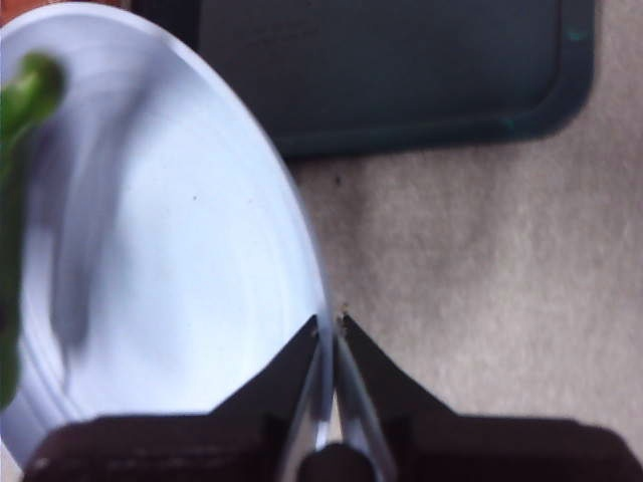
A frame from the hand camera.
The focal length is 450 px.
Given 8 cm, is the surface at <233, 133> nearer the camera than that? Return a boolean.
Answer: False
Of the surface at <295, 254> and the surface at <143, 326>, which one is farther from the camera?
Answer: The surface at <143, 326>.
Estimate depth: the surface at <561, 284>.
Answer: About 18.8 cm.
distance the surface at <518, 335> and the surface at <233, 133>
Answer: About 14.4 cm.
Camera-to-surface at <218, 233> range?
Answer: About 15.6 cm.
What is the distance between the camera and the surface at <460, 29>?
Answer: About 20.6 cm.
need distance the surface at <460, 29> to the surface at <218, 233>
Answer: About 14.4 cm.
